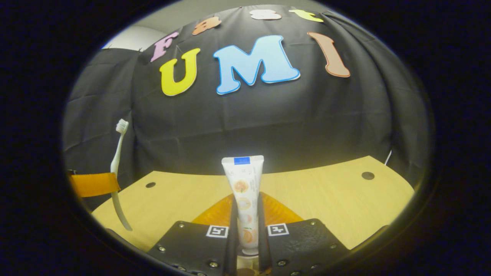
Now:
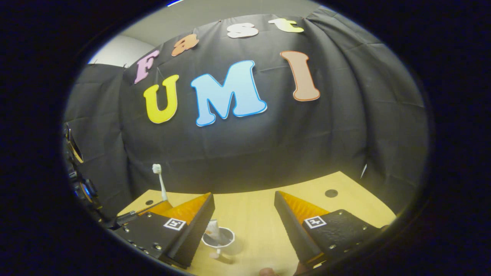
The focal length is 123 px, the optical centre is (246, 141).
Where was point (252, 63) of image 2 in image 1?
[280, 37]
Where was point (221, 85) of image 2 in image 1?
[248, 54]
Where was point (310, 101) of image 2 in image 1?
[342, 78]
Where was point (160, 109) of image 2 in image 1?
[176, 80]
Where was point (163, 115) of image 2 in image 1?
[179, 87]
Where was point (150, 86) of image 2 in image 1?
[168, 61]
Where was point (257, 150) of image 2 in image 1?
[288, 123]
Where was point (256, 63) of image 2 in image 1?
[284, 38]
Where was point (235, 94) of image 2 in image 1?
[264, 61]
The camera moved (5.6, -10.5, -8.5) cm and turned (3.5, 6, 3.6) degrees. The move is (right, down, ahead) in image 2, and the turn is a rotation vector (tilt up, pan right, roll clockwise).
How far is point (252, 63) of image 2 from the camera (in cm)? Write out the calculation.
In image 1: (280, 37)
Lens distortion: too large to triangulate
Depth by eye: about 48.1 cm
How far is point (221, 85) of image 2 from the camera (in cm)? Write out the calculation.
In image 1: (248, 54)
Lens distortion: too large to triangulate
Depth by eye: about 52.5 cm
